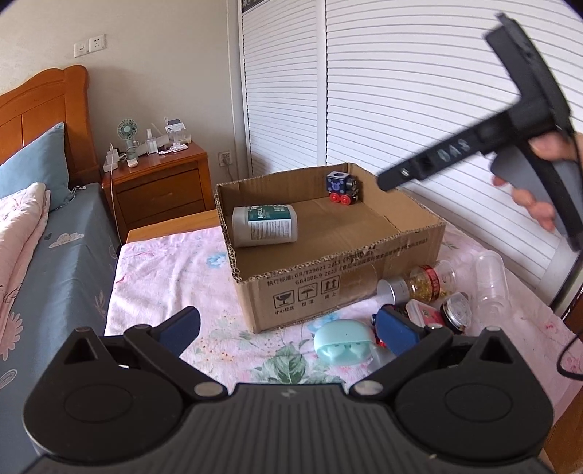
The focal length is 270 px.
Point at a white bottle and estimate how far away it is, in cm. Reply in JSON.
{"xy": [265, 225], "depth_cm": 34.3}
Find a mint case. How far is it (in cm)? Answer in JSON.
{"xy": [341, 346], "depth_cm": 23.9}
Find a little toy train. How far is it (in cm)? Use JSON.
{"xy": [343, 188], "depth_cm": 45.2}
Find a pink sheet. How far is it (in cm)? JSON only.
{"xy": [171, 277], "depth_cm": 35.2}
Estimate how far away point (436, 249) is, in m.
0.304
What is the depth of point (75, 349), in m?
0.066
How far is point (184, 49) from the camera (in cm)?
109.3
